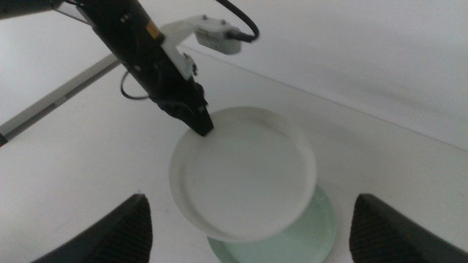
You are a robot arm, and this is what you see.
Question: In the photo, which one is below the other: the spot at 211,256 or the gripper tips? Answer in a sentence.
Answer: The spot at 211,256 appears below the gripper tips in the photo.

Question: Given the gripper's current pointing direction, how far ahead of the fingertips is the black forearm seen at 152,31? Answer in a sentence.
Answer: The approach depth from the fingertips to the black forearm seen at 152,31 is about 259 millimeters.

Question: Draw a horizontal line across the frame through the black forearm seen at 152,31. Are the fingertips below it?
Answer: Yes.

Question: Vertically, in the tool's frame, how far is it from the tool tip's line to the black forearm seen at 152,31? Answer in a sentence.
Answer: In the gripper's frame, the black forearm seen at 152,31 sits relative to its pointing line, up or down, at 48 millimeters up.

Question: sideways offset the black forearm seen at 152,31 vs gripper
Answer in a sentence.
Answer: The off-center distance of the black forearm seen at 152,31 from the gripper centerline is 93 millimeters to the left.

